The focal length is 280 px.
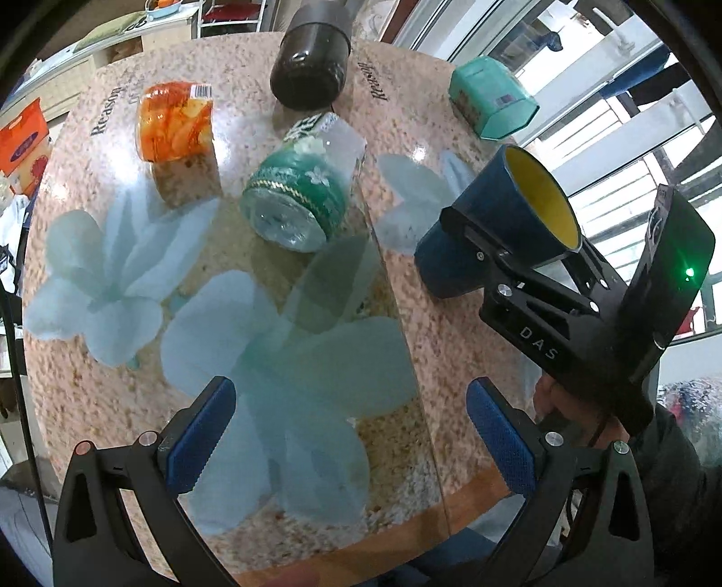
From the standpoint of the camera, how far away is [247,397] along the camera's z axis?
163mm

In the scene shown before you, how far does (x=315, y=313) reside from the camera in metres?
0.190

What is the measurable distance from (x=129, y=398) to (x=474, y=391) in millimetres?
207

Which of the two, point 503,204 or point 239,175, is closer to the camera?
point 503,204

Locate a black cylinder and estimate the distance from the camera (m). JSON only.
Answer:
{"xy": [312, 68], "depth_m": 0.168}

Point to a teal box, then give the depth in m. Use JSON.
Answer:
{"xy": [492, 104], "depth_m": 0.247}

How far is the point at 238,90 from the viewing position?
20.6cm

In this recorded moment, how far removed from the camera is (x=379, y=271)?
213mm

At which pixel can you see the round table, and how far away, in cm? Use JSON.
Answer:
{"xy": [451, 343], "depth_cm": 22.2}

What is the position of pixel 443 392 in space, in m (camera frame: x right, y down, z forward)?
(0.073, 0.075, 0.211)

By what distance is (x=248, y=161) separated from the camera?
0.195m

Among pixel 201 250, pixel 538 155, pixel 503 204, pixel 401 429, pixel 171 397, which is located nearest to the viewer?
pixel 503 204

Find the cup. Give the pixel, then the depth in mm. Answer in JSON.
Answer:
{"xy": [502, 200], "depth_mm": 121}

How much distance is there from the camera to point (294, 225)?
15.5cm

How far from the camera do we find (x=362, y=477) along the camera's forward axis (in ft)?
0.573

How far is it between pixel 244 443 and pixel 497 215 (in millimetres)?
205

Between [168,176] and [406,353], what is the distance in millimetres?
239

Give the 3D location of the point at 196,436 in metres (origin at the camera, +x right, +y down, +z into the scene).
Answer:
(-0.052, 0.045, 0.072)

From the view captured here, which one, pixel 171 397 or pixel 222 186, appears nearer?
pixel 171 397

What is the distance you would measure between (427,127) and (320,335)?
0.885ft

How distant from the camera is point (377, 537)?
0.166 metres

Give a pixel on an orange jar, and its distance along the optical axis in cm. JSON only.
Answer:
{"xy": [176, 122], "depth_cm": 13.1}

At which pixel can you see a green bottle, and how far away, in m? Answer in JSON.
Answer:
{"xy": [293, 199], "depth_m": 0.133}
